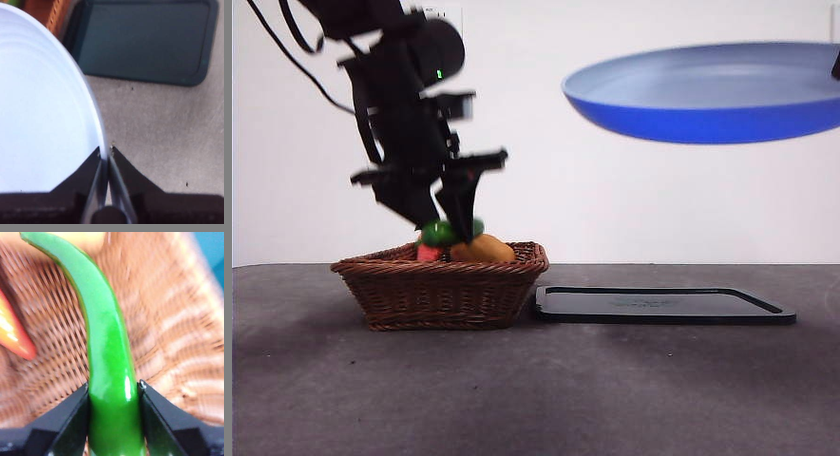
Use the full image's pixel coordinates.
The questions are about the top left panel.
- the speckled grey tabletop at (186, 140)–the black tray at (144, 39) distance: 7.4 inches
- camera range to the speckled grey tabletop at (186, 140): 12.2 inches
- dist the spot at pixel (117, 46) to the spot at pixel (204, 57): 5.7 inches
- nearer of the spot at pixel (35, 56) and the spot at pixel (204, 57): the spot at pixel (35, 56)
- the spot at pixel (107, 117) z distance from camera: 13.9 inches
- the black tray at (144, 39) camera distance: 14.6 inches
